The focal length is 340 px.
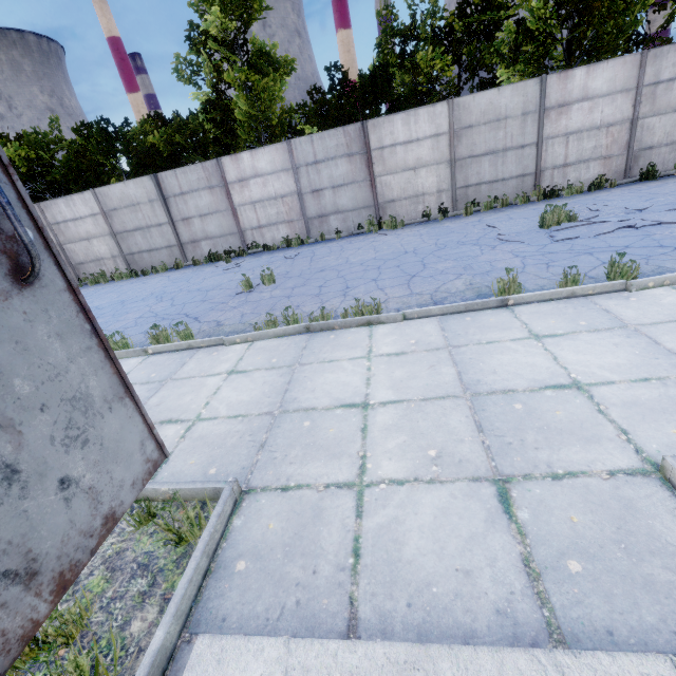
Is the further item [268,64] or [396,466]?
[268,64]

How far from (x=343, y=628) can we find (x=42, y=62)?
4744 inches

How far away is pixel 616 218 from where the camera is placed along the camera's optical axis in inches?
316

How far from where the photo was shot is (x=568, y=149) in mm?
11734

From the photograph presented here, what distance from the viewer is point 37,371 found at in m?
1.03

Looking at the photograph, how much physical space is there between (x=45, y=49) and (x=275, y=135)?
10655 cm

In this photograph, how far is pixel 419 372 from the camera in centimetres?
386

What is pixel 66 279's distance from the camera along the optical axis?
3.78 feet

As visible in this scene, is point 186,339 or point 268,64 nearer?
point 186,339

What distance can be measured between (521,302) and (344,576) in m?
4.30

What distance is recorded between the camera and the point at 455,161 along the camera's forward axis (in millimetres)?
12211

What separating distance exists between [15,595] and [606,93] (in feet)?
53.6

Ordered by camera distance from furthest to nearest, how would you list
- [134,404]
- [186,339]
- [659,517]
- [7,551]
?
[186,339], [659,517], [134,404], [7,551]

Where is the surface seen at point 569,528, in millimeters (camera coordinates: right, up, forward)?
(1401, -1152, 2043)

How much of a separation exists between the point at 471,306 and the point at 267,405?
3.23 m

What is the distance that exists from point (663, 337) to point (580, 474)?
2310mm

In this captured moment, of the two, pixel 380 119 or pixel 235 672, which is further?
pixel 380 119

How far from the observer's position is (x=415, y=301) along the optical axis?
5816mm

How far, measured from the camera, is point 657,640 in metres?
1.54

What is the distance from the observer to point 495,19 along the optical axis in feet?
49.0

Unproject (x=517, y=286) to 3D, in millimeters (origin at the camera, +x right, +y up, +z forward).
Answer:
(2694, 771, 5086)

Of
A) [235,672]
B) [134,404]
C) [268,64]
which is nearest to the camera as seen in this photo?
[134,404]

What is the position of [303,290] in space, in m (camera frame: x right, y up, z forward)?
(-0.79, 1.08, 7.76)
